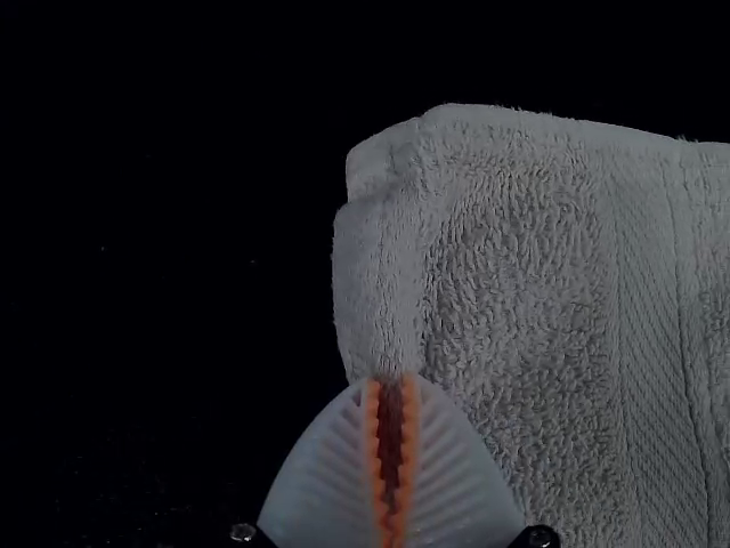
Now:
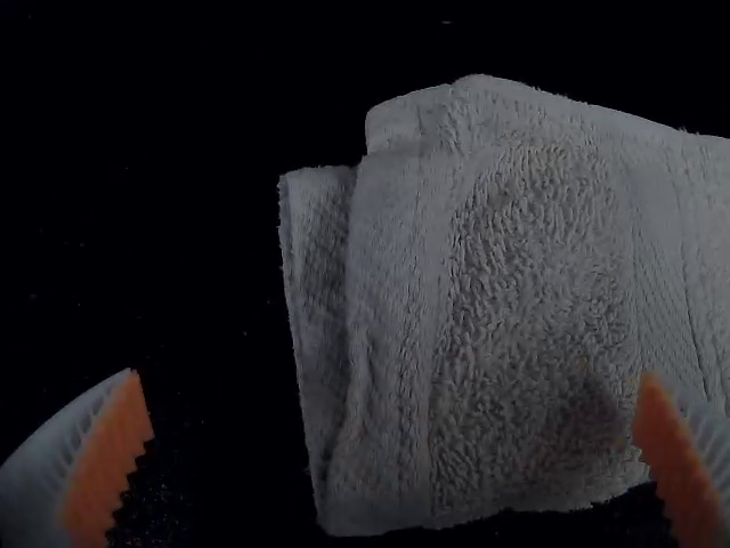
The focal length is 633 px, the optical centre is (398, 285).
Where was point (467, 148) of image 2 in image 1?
moved
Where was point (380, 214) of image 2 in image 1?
moved
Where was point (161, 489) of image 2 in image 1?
out of view
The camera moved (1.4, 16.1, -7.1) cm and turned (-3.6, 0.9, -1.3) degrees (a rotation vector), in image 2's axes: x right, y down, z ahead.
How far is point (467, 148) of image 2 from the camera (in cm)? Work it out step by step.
Match in image 1: it moved, so can't triangulate
Depth: about 11.7 cm
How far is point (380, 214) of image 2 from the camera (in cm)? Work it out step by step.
Match in image 1: it moved, so can't triangulate
Depth: about 11.1 cm
